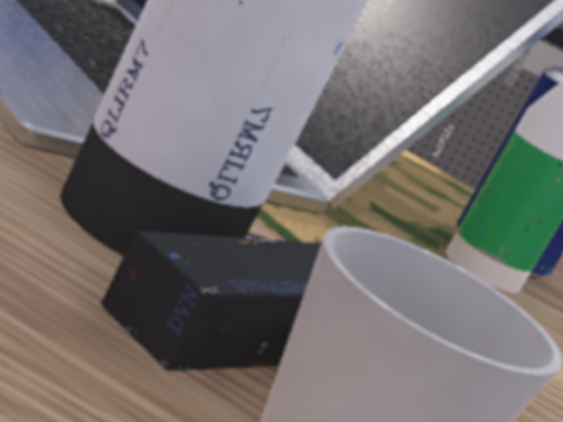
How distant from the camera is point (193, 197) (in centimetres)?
56.1

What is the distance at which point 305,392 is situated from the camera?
42.8cm

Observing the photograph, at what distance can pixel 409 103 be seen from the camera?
0.775 metres

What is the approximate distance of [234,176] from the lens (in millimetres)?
563

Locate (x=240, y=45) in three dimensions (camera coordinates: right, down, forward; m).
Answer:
(-0.017, -0.069, 0.538)

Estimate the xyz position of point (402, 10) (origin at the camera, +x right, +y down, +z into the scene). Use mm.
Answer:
(75, -127, 828)

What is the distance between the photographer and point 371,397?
0.413 m

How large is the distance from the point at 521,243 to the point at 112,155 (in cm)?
30.7

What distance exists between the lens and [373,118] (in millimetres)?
780

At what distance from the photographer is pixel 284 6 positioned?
1.752 ft

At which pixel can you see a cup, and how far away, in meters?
(390,390), 0.409 meters

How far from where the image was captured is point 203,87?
544 millimetres
